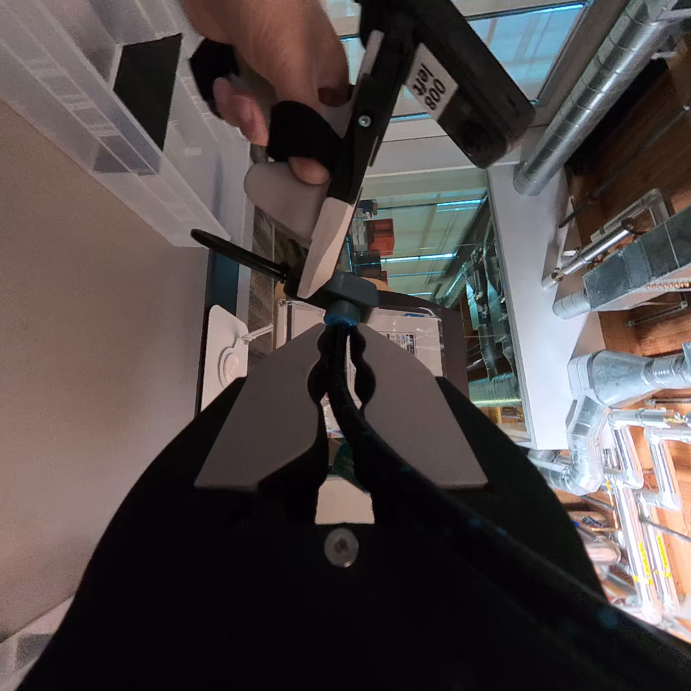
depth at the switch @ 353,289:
18.0 cm
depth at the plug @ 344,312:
15.4 cm
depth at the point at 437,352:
55.9 cm
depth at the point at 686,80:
186.8 cm
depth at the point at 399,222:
468.3 cm
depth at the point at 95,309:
30.4 cm
